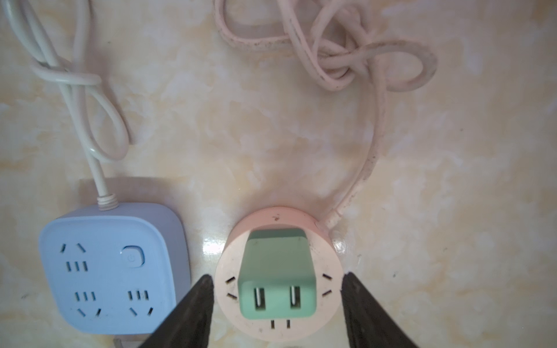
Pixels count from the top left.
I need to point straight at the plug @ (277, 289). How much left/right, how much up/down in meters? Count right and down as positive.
0.001, 0.004
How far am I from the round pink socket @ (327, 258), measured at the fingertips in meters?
0.064
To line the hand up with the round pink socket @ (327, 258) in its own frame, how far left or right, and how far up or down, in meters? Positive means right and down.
0.039, 0.030
